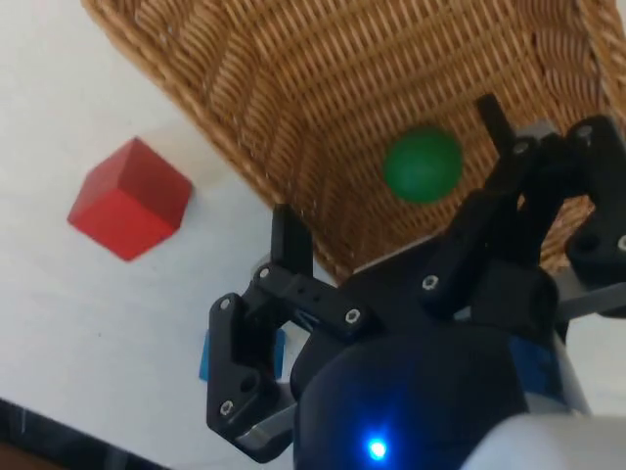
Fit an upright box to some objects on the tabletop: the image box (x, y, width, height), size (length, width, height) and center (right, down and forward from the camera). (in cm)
red cube: [68, 138, 124, 122]; [5.0, 4.7, 5.0]; [-11.5, -2.4, 38.1] cm

